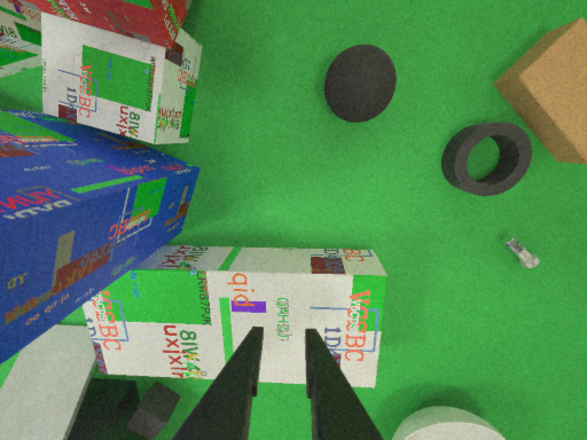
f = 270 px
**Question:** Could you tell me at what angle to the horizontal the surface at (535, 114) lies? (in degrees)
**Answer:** About 90°

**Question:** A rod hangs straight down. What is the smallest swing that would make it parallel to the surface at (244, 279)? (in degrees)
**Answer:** About 89°

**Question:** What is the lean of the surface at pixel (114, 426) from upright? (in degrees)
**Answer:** About 0°

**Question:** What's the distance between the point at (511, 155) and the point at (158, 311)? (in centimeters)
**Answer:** About 26.7 cm

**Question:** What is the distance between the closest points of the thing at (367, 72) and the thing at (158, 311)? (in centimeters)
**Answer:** About 9.6 cm

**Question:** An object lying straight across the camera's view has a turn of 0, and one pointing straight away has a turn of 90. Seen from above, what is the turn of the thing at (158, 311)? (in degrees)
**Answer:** About 0°

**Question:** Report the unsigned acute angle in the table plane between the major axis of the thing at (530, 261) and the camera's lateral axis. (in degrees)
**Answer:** About 43°

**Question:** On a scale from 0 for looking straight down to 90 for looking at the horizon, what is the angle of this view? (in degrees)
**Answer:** About 17°

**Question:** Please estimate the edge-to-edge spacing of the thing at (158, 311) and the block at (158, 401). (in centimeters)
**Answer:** About 5.3 cm

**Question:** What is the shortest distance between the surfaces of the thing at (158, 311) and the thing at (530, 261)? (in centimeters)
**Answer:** About 9.6 cm

